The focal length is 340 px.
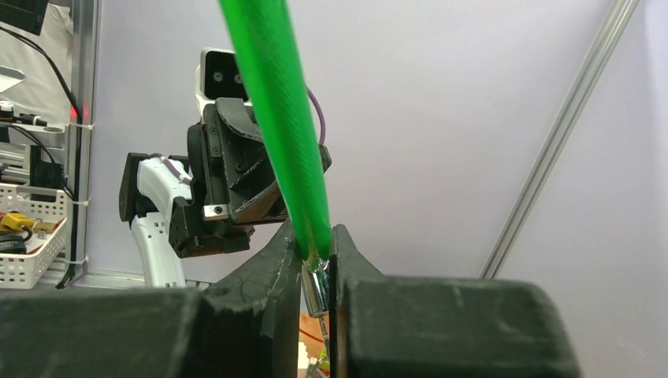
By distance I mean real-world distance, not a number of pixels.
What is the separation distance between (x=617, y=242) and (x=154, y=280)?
85.5 centimetres

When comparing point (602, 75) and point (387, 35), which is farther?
point (602, 75)

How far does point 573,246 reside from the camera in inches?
29.57

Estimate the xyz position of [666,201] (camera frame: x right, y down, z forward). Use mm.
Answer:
(612, 27, 611)

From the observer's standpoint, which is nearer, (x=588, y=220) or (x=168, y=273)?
(x=168, y=273)

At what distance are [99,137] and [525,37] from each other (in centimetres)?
91.1

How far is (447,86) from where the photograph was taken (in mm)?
747

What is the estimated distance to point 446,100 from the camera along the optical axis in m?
0.759

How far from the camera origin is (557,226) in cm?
79.8

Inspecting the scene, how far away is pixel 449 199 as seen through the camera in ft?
2.800

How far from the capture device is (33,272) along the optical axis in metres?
0.645

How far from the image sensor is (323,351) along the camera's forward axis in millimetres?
670

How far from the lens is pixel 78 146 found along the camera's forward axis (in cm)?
62.2

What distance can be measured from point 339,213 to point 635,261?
0.590 metres

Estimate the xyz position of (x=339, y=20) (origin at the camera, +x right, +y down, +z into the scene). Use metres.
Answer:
(0.017, -0.327, 0.659)

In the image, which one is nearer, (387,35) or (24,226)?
(387,35)

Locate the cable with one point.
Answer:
(276, 101)

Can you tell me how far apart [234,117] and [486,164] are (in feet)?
2.449
